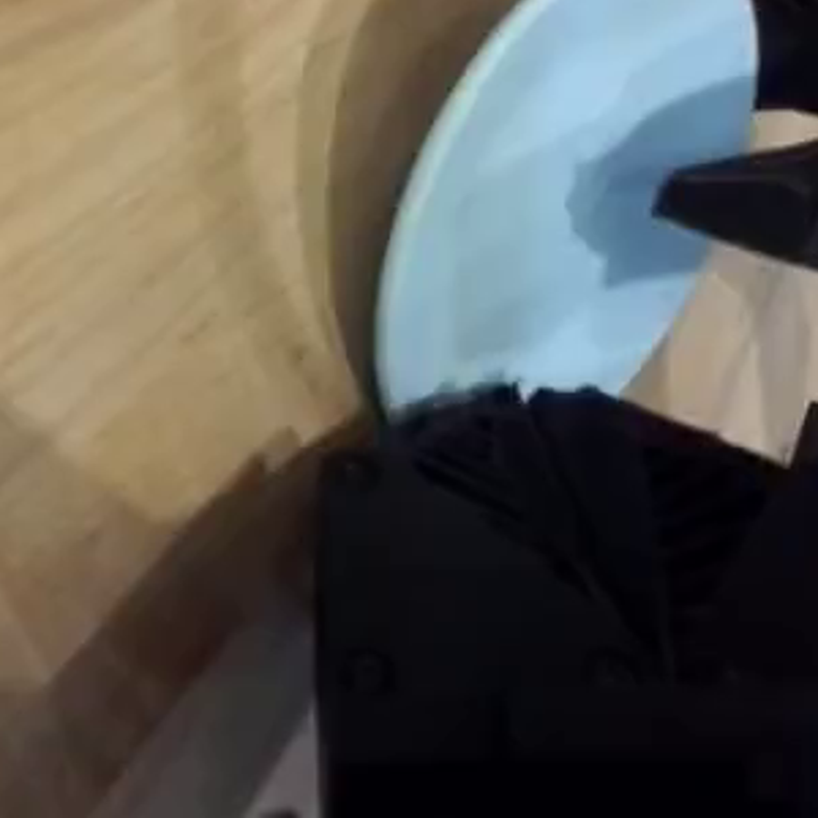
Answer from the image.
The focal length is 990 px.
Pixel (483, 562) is two inches above the table.
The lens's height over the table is four inches.
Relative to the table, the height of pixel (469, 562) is two inches.
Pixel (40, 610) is zero inches above the table.
